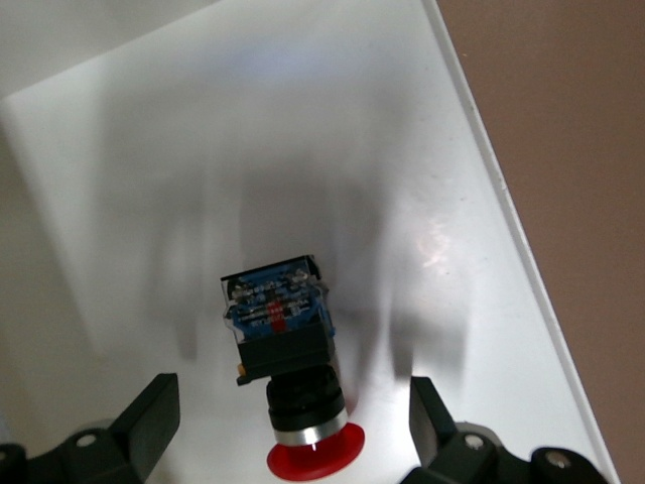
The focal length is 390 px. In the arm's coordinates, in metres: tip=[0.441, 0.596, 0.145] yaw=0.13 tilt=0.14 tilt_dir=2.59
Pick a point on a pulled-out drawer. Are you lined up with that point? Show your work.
Pulled-out drawer: pixel (152, 170)
Spot straight below the gripper: (299, 385)
Error right in the picture ≈ -0.065 m
Error up in the picture ≈ 0.093 m
Picture right, in the arm's axes = (cos(yaw), sin(yaw)) = (cos(0.13), sin(0.13)) = (0.992, 0.130)
Picture up, in the arm's axes = (-sin(yaw), cos(yaw)) = (-0.130, 0.992)
Move = error right × picture right + error up × picture up = -0.065 × (0.992, 0.130) + 0.093 × (-0.130, 0.992) = (-0.077, 0.084) m
New position = tip + move = (0.441, 0.596) + (-0.077, 0.084) = (0.364, 0.680) m
Distance to move = √((-0.077)² + 0.084²) = 0.114 m
Lined up (within 0.02 m)? 0.114 ≥ 0.02, so no
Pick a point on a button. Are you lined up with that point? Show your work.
Button: pixel (287, 374)
Spot straight below the gripper: (299, 385)
Error right in the picture ≈ -0.001 m
Error up in the picture ≈ 0.012 m
Picture right, in the arm's axes = (cos(yaw), sin(yaw)) = (cos(0.13), sin(0.13)) = (0.992, 0.130)
Picture up, in the arm's axes = (-sin(yaw), cos(yaw)) = (-0.130, 0.992)
Move = error right × picture right + error up × picture up = -0.001 × (0.992, 0.130) + 0.012 × (-0.130, 0.992) = (-0.003, 0.012) m
New position = tip + move = (0.441, 0.596) + (-0.003, 0.012) = (0.438, 0.608) m
Distance to move = √((-0.003)² + 0.012²) = 0.012 m
Lined up (within 0.02 m)? 0.012 < 0.02, so yes
